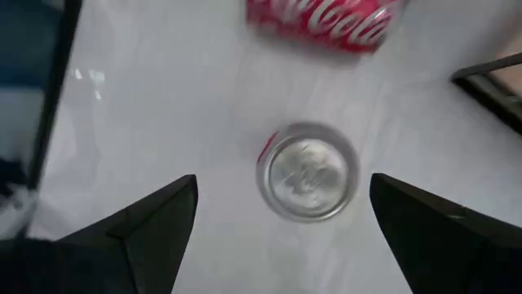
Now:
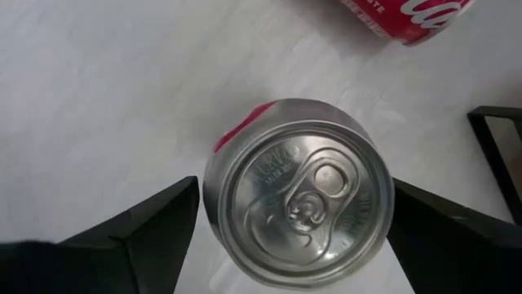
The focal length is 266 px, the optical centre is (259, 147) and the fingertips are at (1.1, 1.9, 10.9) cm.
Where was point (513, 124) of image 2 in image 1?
[485, 77]
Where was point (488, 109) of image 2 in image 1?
[466, 70]
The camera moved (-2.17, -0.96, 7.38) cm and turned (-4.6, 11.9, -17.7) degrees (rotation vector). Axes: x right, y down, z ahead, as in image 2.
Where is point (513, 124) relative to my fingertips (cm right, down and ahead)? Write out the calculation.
In image 1: (485, 77)
Lens distortion: small
Corrected for the turn = (485, 77) rotated by (4.6, -11.9, 17.7) degrees = (417, 121)
Disparity in x = 417 - 513 = -96 px
Pixels from centre = 417 - 259 = 158 px
Depth = (focal length × move right - pixels from centre × move ahead) / disparity = (266 × (-2.17) - 158 × 7.38) / (-96) = (-577.22 - 1166.04) / (-96) = -1743.26 / (-96) = 18.2 cm
Right of the camera ≈ 17.6 cm
Down from the camera ≈ -1.6 cm
Offset = (right, down, depth) - fingertips = (17.6, -1.6, 18.2) - (1.1, 1.9, 10.9) = (16.5, -3.5, 7.3) cm
Would closing now pinch that exact spot? no
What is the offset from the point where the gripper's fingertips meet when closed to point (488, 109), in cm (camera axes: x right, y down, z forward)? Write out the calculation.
In image 1: (466, 70)
Lens distortion: small
Corrected for the turn = (466, 70) rotated by (4.6, -11.9, 17.7) degrees = (406, 110)
Disparity in x = 406 - 488 = -82 px
Pixels from centre = 406 - 259 = 147 px
Depth = (focal length × move right - pixels from centre × move ahead) / disparity = (266 × (-2.17) - 147 × 7.38) / (-82) = (-577.22 - 1084.86) / (-82) = -1662.08 / (-82) = 20.3 cm
Right of the camera ≈ 17.8 cm
Down from the camera ≈ -2.9 cm
Offset = (right, down, depth) - fingertips = (17.8, -2.9, 20.3) - (1.1, 1.9, 10.9) = (16.7, -4.8, 9.4) cm
Would closing now pinch that exact spot? no
